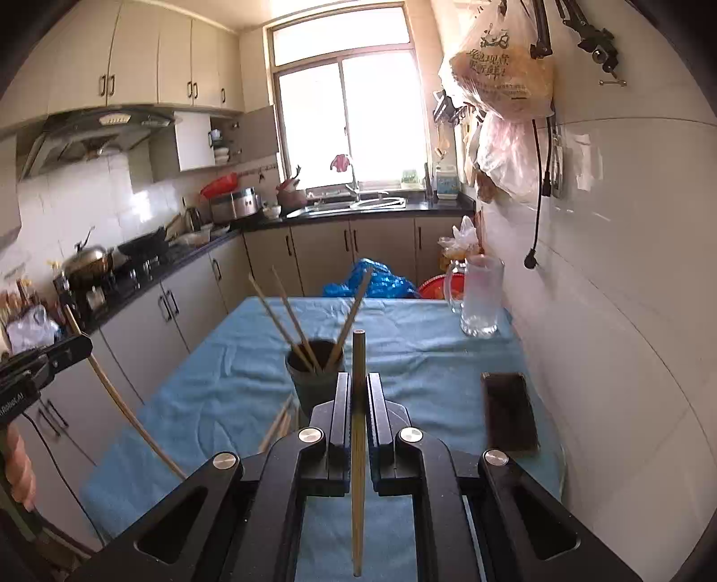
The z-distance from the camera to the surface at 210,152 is 1550 millimetres.
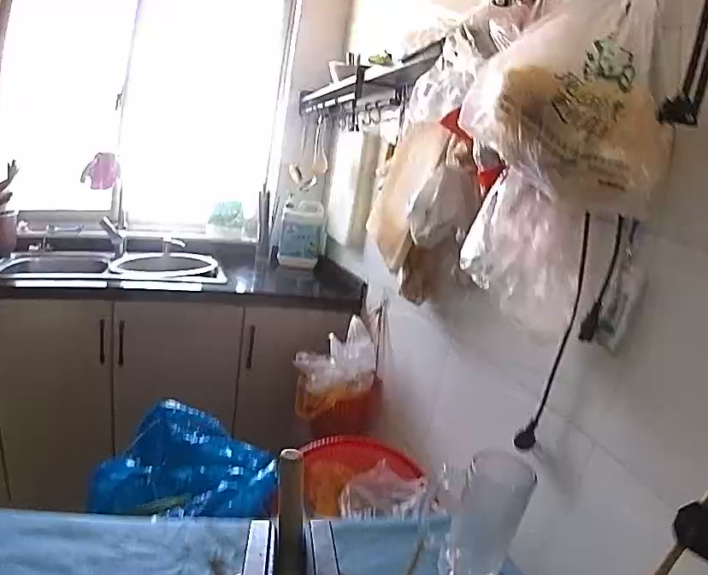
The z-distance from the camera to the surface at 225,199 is 1950 millimetres.
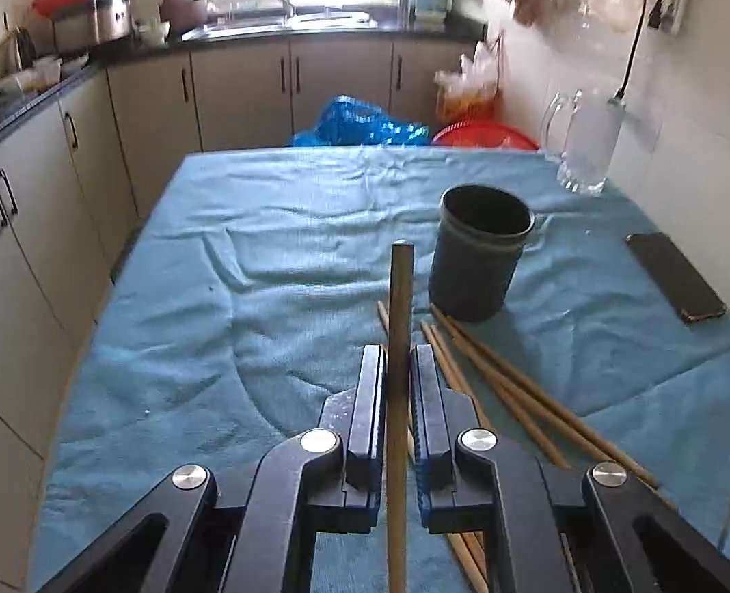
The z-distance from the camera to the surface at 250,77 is 1321 millimetres.
